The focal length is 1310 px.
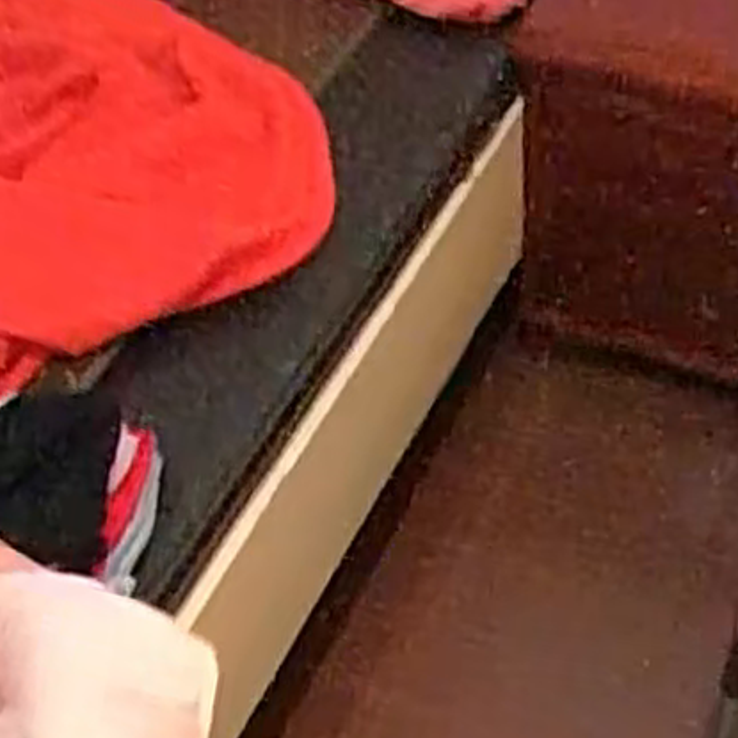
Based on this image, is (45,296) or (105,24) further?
(105,24)

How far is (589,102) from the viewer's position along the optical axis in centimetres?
137.6

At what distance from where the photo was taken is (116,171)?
120.0 cm

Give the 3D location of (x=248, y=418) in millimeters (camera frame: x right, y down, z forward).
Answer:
(-100, 43, 1112)

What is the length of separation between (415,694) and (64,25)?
76.2 centimetres

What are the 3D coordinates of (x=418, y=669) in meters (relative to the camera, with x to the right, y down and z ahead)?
(0.053, 0.314, 1.347)

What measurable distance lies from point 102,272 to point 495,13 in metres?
0.501

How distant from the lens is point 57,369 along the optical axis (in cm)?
114.0

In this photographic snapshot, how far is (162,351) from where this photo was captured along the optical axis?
3.851ft

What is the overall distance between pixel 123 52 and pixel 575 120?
1.522ft

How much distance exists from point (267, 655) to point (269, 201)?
0.720 metres

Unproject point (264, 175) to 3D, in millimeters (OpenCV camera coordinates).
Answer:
(-88, -165, 1162)

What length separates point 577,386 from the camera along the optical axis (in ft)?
4.876

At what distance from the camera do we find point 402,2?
1417 mm

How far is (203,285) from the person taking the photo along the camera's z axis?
116.1cm

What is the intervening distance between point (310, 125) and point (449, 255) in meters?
0.358

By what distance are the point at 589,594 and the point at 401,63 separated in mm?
595

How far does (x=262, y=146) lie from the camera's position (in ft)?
3.930

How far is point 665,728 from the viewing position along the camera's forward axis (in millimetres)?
1268
